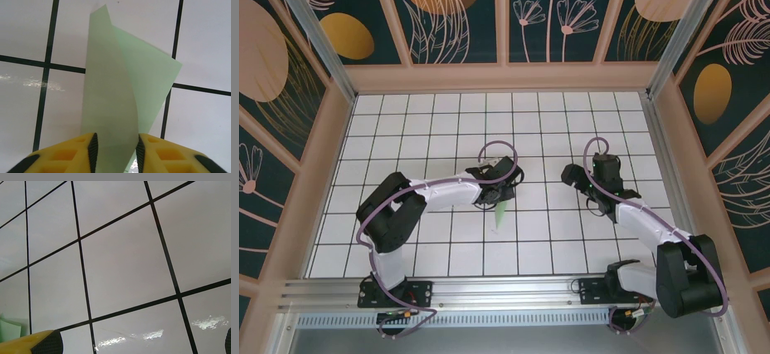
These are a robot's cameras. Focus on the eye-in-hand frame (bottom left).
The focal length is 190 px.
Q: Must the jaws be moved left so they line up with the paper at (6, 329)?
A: yes
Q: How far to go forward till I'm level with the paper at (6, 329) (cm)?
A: approximately 12.8 centimetres
